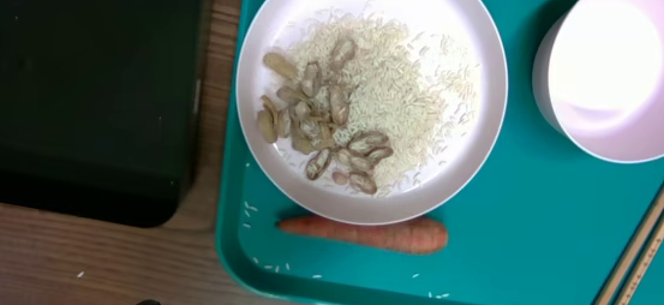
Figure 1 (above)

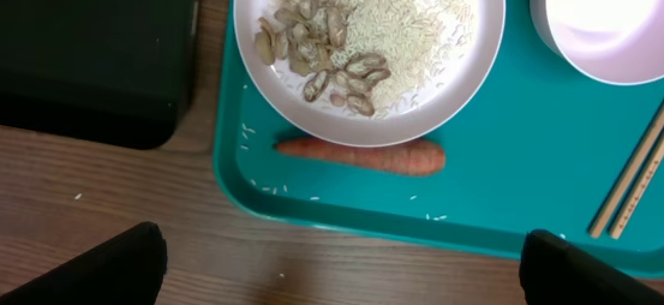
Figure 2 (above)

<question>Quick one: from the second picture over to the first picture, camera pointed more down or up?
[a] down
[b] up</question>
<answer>b</answer>
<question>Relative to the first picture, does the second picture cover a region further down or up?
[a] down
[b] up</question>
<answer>a</answer>
